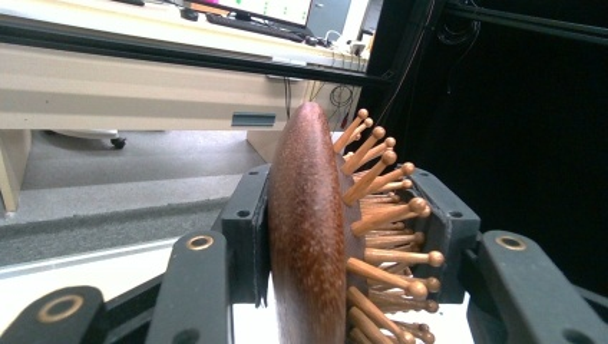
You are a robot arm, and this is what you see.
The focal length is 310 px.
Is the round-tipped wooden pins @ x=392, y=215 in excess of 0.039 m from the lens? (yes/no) yes
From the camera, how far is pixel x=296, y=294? 0.071 m
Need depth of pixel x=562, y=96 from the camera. 0.975 m
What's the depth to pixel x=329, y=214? 0.074 m
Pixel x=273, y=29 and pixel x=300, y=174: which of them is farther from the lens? pixel x=273, y=29
